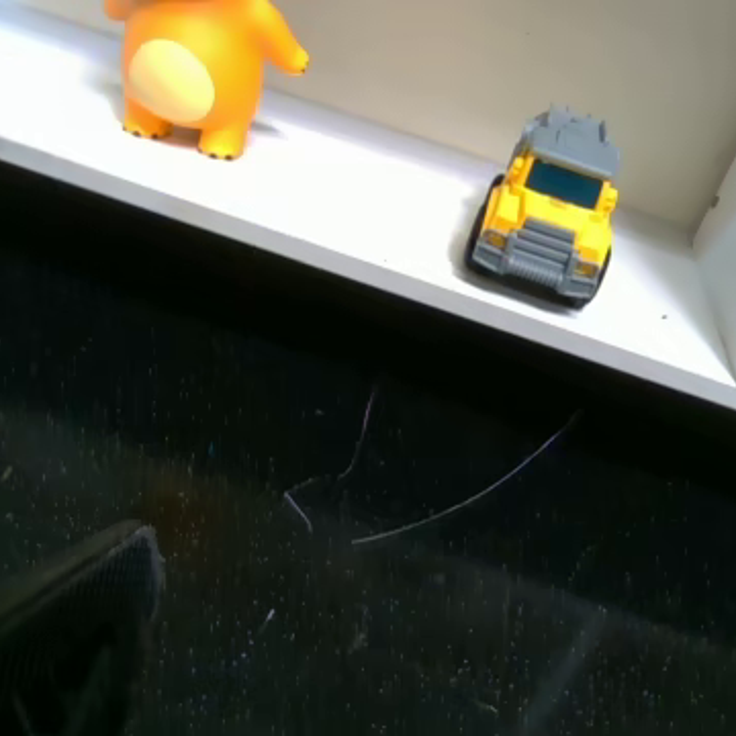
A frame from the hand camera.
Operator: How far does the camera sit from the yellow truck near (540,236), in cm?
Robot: 28.3
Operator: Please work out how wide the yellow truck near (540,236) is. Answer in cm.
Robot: 5.4
